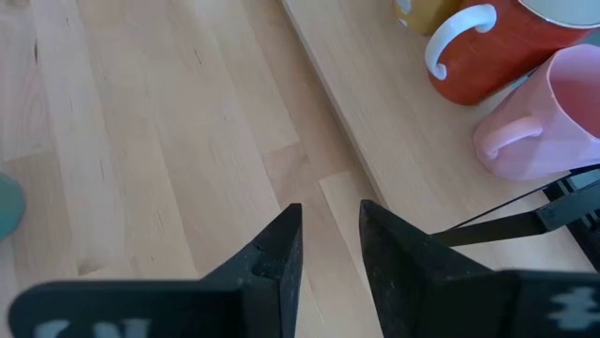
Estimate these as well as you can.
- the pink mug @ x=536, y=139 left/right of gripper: right
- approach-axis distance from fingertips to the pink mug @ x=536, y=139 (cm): 12.7
